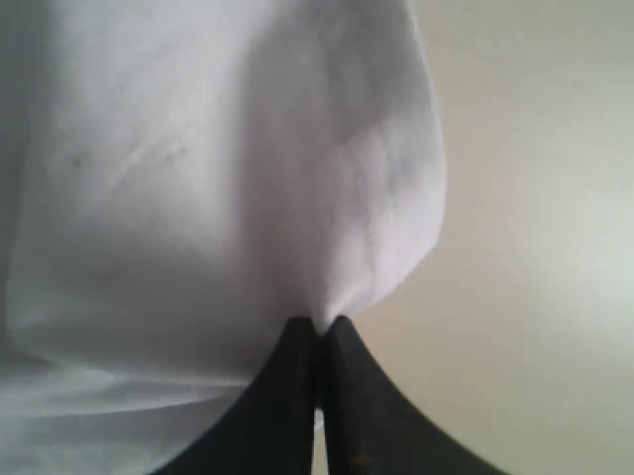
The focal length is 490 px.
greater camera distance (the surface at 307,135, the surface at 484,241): the surface at 484,241
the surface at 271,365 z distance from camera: 9.1 cm
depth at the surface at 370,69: 14.1 cm
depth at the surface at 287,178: 14.6 cm
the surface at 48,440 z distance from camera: 15.5 cm
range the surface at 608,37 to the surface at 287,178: 11.4 cm
